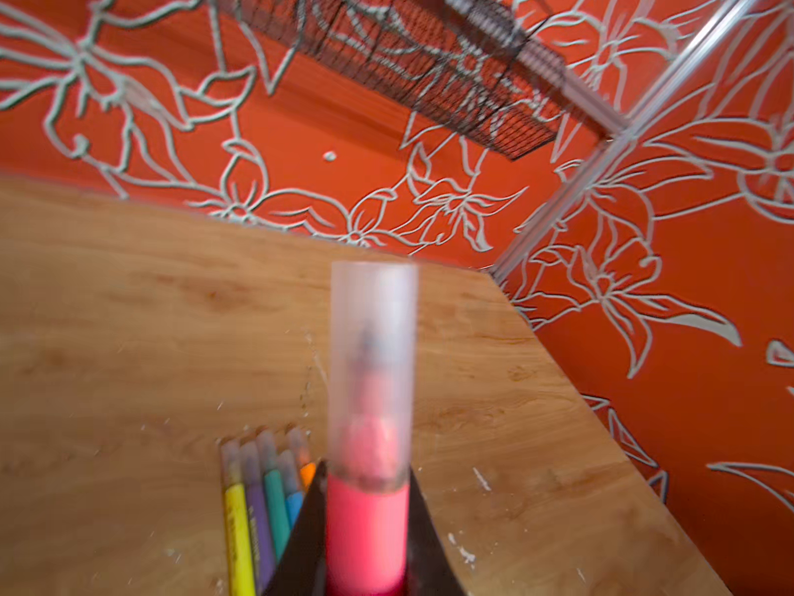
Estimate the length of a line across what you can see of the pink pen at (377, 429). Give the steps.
Real span ~ 1.5 cm
Edges: (328, 428), (410, 430)
Span in the image = sqrt((410 - 328)**2 + (430 - 428)**2) = 82 px
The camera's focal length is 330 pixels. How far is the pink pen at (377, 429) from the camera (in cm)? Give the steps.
Distance = focal length * real span / span in the image = 330 * 1.5 / 82 = 6.0 cm
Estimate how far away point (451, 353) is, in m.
0.564
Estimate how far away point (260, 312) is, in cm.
43.9
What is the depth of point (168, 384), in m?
0.324
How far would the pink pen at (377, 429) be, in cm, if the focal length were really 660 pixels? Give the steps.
Distance = focal length * real span / span in the image = 660 * 1.5 / 82 = 12.1 cm
